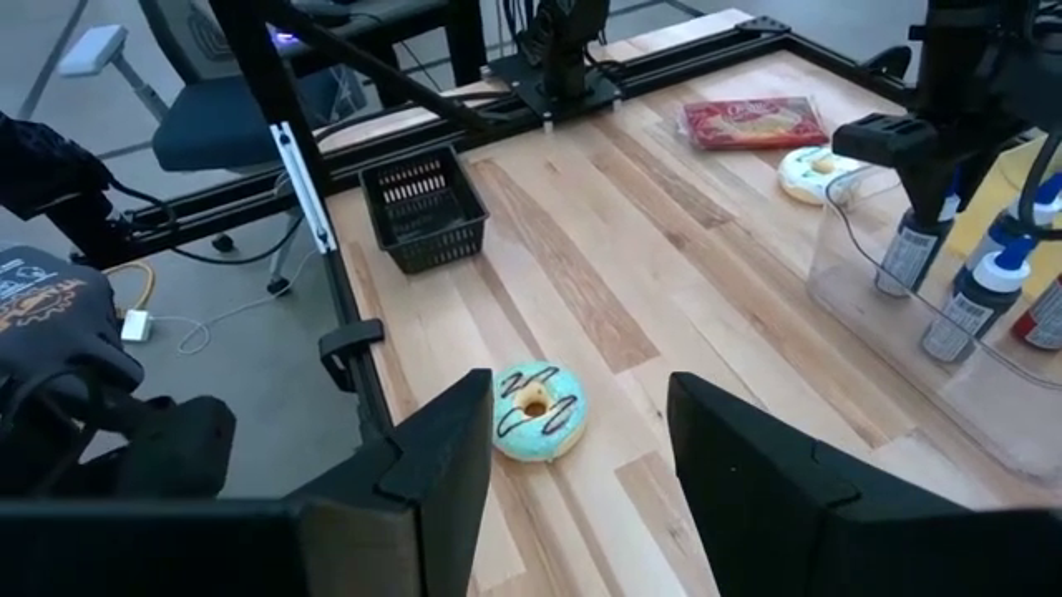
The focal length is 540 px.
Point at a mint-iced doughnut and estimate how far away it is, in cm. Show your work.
Location: (540, 400)
Opposite edges: (540, 362), (540, 460)
Span in the image = 460 - 362 = 98 px
Real span ≈ 7.9 cm
Depth = focal length * real span / span in the image = 540 * 7.9 / 98 = 43.5 cm
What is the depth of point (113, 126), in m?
2.725
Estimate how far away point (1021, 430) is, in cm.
39.4
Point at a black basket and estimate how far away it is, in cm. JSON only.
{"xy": [425, 206], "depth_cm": 63.9}
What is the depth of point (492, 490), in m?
0.402
